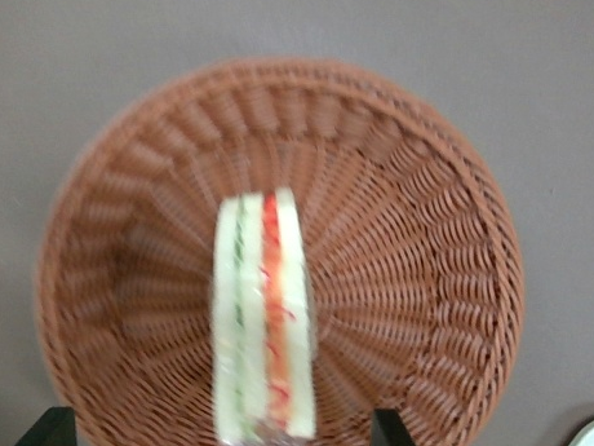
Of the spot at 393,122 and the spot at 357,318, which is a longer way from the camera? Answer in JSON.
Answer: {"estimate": "spot at 357,318"}
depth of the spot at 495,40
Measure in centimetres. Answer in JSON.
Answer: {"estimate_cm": 34.8}
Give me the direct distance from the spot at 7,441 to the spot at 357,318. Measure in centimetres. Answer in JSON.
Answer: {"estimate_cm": 27.6}
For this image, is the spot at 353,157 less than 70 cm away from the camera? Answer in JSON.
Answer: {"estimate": true}
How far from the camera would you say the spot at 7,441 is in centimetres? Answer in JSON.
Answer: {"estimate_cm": 35.0}
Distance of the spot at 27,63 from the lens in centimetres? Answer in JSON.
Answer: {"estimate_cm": 33.0}
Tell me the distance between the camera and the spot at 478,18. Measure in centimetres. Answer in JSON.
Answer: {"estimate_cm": 34.6}
